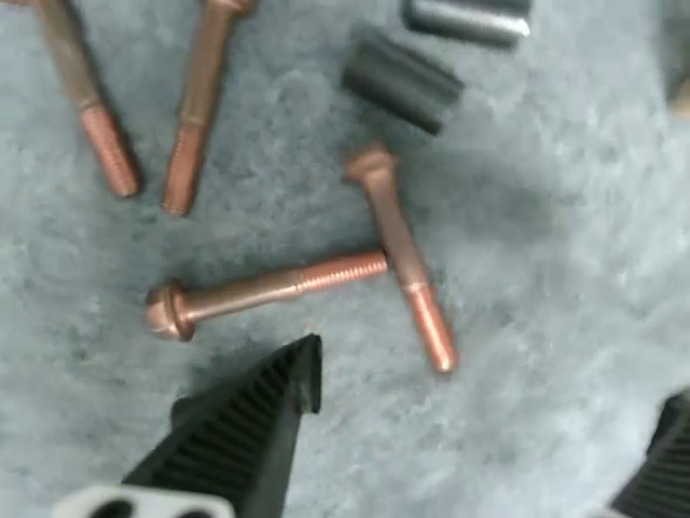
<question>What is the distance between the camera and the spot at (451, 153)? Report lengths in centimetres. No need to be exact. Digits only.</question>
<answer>16</answer>
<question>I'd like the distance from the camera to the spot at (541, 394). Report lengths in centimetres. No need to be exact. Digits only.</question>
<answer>16</answer>
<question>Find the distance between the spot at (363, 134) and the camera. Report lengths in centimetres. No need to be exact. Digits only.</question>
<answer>16</answer>
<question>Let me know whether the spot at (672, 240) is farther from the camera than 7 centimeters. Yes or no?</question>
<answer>yes</answer>
